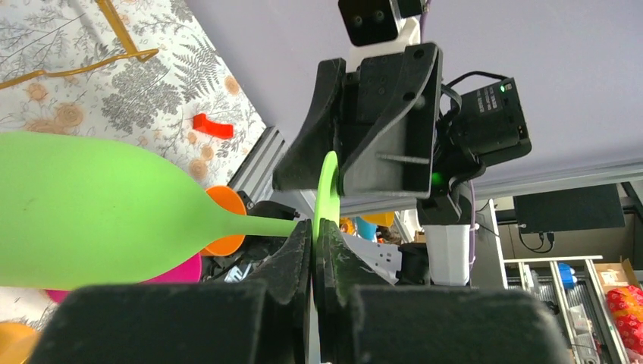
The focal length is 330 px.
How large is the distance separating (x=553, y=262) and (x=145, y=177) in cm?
435.0

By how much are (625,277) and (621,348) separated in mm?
837

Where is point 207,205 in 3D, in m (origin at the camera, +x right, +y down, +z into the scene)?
(-0.056, 0.009, 0.157)

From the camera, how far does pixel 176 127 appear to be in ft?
1.82

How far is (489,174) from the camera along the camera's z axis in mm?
736

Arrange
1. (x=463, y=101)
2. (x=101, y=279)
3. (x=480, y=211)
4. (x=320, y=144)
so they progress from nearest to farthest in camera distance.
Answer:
1. (x=101, y=279)
2. (x=320, y=144)
3. (x=463, y=101)
4. (x=480, y=211)

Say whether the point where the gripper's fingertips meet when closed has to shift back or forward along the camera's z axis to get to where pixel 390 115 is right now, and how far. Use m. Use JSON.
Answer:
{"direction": "forward", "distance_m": 0.044}

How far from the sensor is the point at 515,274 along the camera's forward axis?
3583 mm

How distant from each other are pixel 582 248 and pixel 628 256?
36.4 centimetres

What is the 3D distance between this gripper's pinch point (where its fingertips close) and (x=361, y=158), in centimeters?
4.7

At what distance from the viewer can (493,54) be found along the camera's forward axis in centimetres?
56.9

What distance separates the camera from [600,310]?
2875 mm

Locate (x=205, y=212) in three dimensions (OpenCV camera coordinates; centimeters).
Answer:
(-5.6, 1.3, 15.5)

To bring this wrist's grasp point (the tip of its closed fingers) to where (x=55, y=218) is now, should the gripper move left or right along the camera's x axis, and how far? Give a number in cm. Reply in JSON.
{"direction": "left", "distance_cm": 10.8}

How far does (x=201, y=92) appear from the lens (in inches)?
24.25

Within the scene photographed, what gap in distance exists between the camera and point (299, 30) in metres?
0.63

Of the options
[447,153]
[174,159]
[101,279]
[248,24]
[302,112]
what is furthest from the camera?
[302,112]

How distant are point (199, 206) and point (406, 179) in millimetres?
130

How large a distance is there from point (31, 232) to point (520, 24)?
2.159 feet

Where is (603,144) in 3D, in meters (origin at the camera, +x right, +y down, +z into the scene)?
(0.545, -0.080, 0.626)

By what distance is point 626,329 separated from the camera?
2579mm

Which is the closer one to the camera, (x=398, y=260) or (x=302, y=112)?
(x=398, y=260)

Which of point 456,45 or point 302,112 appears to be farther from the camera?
point 302,112

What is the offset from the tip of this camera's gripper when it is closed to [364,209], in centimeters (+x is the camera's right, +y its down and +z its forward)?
(11.3, 4.6, 73.1)

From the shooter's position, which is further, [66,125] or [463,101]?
[66,125]

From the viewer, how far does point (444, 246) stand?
0.43 metres

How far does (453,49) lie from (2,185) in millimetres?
627
